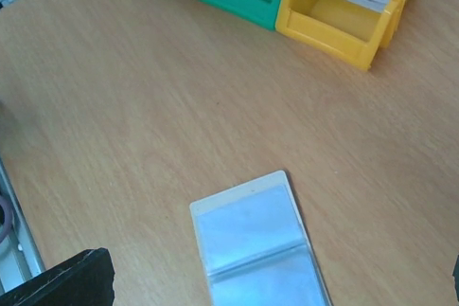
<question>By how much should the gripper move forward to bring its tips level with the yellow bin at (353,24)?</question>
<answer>~398 mm</answer>
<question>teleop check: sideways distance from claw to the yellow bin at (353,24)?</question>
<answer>right 85 mm</answer>
